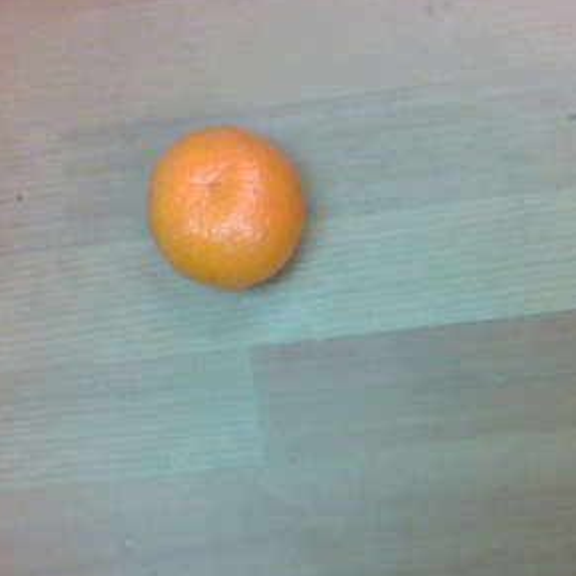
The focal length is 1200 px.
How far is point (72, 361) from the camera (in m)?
0.428
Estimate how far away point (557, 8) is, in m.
0.429
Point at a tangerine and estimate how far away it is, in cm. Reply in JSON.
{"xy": [228, 210], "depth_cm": 39.0}
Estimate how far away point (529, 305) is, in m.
0.425
